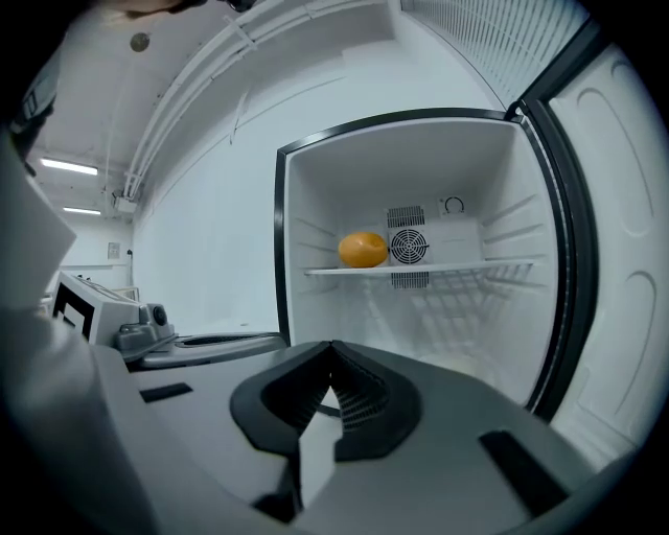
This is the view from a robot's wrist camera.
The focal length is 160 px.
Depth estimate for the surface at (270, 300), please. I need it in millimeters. About 735 mm.
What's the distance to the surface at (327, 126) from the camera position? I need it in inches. About 24.8 in.
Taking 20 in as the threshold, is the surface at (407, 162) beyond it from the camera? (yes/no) No.
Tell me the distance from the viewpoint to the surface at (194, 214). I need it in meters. About 1.074 m.
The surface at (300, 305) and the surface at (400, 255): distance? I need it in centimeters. About 25.1 cm.
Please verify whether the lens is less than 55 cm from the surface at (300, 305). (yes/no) Yes.
